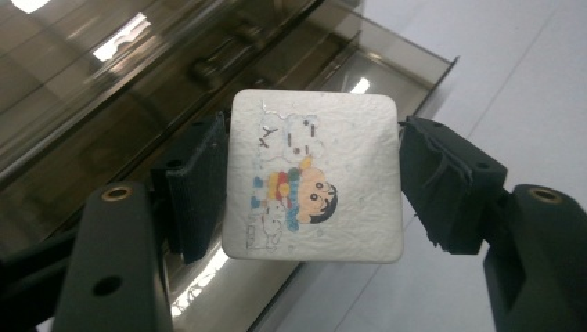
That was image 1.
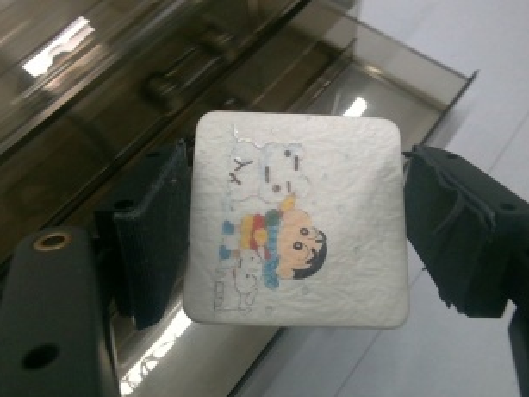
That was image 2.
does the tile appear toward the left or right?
right
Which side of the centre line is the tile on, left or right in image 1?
right
